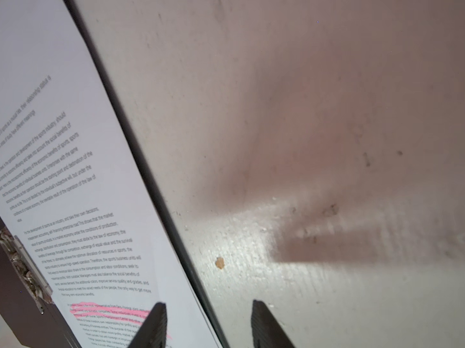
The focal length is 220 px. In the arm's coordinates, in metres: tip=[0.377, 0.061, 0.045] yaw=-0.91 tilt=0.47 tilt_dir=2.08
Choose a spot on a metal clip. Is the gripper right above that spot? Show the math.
Metal clip: at (30, 276)
Spot straight below the gripper: (230, 264)
Offset right in the picture ≈ -0.250 m
Offset up in the picture ≈ -0.107 m
Picture right, in the arm's axes = (cos(yaw), sin(yaw)) = (cos(-0.91), sin(-0.91)) = (0.614, -0.790)
Picture up, in the arm's axes = (-sin(yaw), cos(yaw)) = (0.790, 0.614)
Move = offset right × picture right + offset up × picture up = -0.250 × (0.614, -0.790) + (-0.107) × (0.790, 0.614) = (-0.238, 0.132) m
New position = tip + move = (0.377, 0.061) + (-0.238, 0.132) = (0.139, 0.193) m
Length of the move = √((-0.238)² + 0.132²) = 0.272 m
Lined up (within 0.02 m)? 0.272 ≥ 0.02, so no
